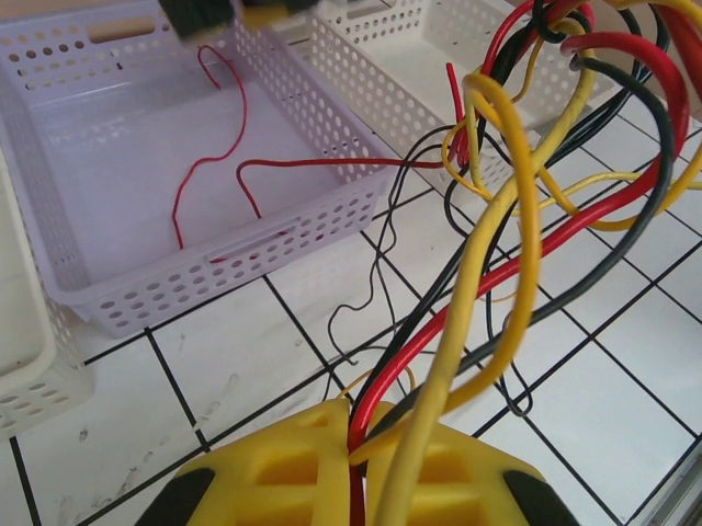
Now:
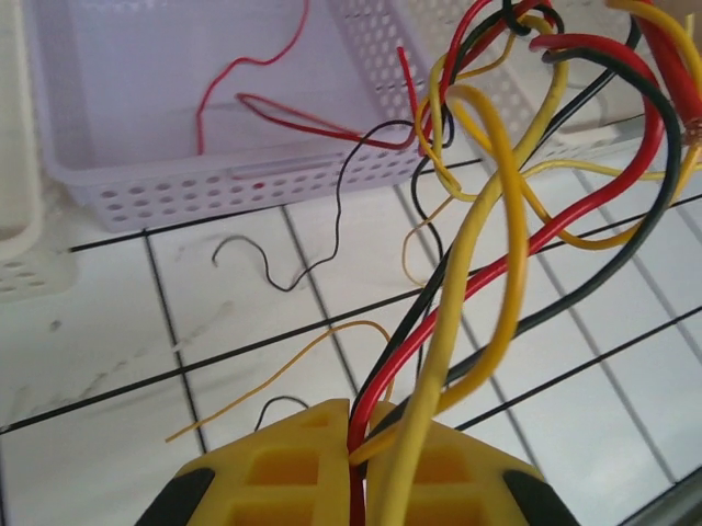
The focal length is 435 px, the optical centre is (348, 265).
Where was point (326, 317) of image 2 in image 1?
[327, 364]
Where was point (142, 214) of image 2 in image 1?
[140, 315]
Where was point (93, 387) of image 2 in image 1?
[128, 482]
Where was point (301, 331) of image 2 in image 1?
[306, 383]
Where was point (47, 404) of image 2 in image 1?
[89, 509]
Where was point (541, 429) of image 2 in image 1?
[551, 417]
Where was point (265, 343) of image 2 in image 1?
[276, 402]
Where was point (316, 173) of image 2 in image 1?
[285, 239]
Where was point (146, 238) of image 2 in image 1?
[149, 335]
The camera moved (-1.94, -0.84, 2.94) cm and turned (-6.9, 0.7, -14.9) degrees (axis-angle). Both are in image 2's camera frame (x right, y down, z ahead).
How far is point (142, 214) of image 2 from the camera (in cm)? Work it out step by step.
Same point in image 1: (140, 315)
Lens distortion: small
With the camera's turn undone = (140, 315) rotated by (6.9, -0.7, 14.9) degrees = (134, 207)
Shift in x = 134 - 142 = -8 px, too small to triangulate
Estimated depth ~ 27.7 cm
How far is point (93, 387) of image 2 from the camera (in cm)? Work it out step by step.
Same point in image 1: (128, 482)
Lens distortion: small
With the camera's turn undone = (128, 482) rotated by (6.9, -0.7, 14.9) degrees = (91, 361)
Shift in y = 361 - 387 = -26 px
Pixels from centre = 361 - 265 = 96 px
Depth = (focal length * move down - pixels from centre * move ahead) / shift = (435 * (-0.84) - 96 * 2.94) / (-26) = (-365.4 - 282.24) / (-26) = -647.64 / (-26) = 24.9 cm
